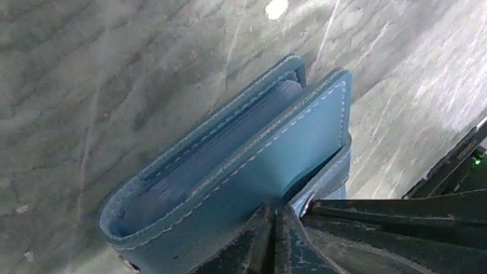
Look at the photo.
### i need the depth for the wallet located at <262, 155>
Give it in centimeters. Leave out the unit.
12.4

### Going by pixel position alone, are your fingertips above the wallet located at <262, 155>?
no

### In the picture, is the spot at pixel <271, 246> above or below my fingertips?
below

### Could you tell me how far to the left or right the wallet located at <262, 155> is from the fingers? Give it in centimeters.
left 0.2

